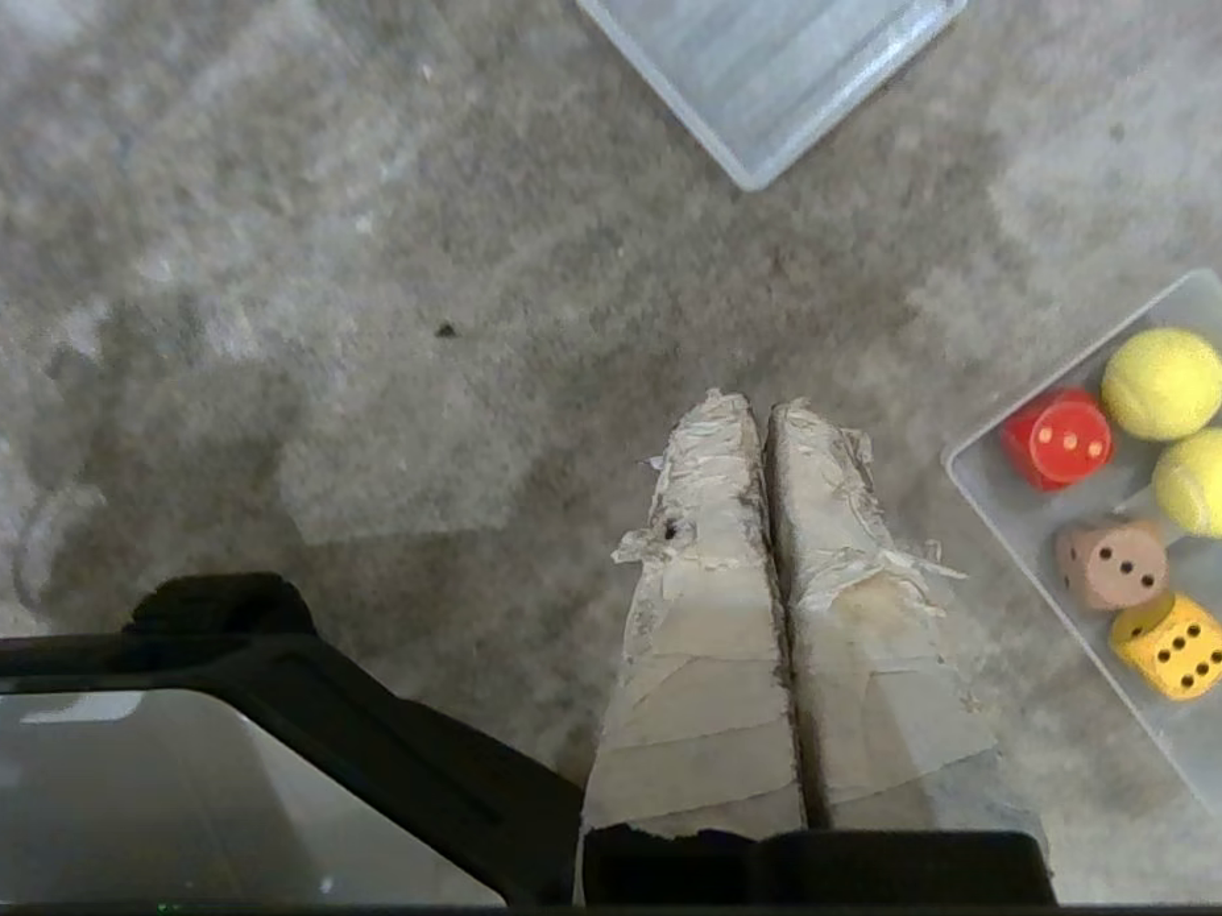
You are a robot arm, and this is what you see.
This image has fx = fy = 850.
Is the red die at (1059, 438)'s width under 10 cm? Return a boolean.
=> True
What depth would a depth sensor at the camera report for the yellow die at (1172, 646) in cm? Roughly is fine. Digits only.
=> 50
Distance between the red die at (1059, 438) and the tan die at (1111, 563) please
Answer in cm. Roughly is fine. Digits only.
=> 8
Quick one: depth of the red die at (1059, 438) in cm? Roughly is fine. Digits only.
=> 48
